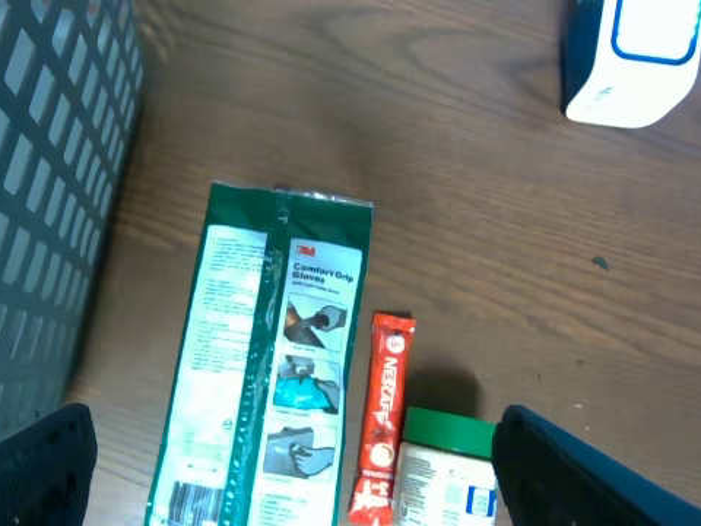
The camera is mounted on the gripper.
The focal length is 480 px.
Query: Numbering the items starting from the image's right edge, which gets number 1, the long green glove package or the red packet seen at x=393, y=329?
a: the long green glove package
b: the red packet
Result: b
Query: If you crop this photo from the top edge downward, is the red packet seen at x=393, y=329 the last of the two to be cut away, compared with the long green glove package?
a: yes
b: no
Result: b
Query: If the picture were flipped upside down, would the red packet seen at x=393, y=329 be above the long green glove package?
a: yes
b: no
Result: b
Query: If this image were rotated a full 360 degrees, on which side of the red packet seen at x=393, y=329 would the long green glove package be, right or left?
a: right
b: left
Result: b
